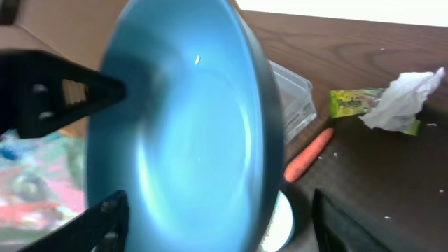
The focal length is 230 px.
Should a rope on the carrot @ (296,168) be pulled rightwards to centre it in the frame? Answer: no
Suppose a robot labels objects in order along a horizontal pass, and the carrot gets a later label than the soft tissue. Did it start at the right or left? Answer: right
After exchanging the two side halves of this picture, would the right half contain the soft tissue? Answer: no
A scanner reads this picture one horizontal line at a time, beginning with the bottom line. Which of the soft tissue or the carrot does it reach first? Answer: the carrot
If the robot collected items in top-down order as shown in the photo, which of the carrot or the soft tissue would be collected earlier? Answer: the soft tissue
